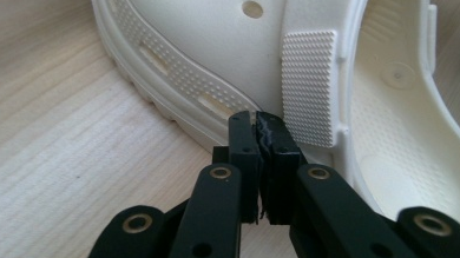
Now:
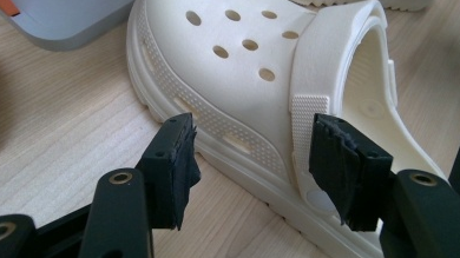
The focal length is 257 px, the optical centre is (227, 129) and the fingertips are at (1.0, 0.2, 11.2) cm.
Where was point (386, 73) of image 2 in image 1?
[423, 23]
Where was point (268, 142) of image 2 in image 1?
[253, 103]
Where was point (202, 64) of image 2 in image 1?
out of view
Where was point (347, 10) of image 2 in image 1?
out of view
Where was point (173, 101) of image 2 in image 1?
[140, 52]
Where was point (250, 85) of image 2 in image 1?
[230, 24]
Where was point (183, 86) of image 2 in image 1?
[146, 29]
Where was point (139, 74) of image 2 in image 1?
[103, 19]
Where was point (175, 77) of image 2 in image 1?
[136, 16]
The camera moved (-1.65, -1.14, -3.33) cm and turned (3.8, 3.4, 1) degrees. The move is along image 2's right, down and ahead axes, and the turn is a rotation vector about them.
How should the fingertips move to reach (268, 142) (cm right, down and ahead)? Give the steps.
Match in image 1: (253, 103)
Lens distortion: small
Corrected for the turn = (253, 103) rotated by (-3.8, -3.4, -1) degrees = (237, 120)
Disparity in x = 237 - 268 = -31 px
Pixels from centre = 237 - 227 = 10 px
Depth = (focal length * move right - pixels from centre * move ahead) / disparity = (257 * (-1.65) - 10 * (-3.33)) / (-31) = (-424.05 - (-33.3)) / (-31) = -390.75 / (-31) = 12.6 cm
Right of the camera = (x - centre x) * depth / focal length = (268 - 227) * 12.6 / 257 = 2.0 cm
Down from the camera = (y - centre y) * depth / focal length = (142 - 129) * 12.6 / 257 = 0.6 cm
Offset = (right, down, depth) - fingertips = (2.0, 0.6, 12.6) - (1.0, 0.2, 11.2) = (1.0, 0.4, 1.4) cm
Is that point where the fingertips would close? maybe
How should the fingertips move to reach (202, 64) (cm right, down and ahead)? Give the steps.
Match in image 1: out of view, so can't triangulate
Depth by eye ≈ 13.6 cm
Right of the camera = (x - centre x) * depth / focal length = (202 - 227) * 13.6 / 257 = -1.3 cm
Down from the camera = (y - centre y) * depth / focal length = (64 - 129) * 13.6 / 257 = -3.4 cm
Offset = (right, down, depth) - fingertips = (-1.3, -3.4, 13.6) - (1.0, 0.2, 11.2) = (-2.3, -3.6, 2.4) cm
Is that point where the fingertips would close? no
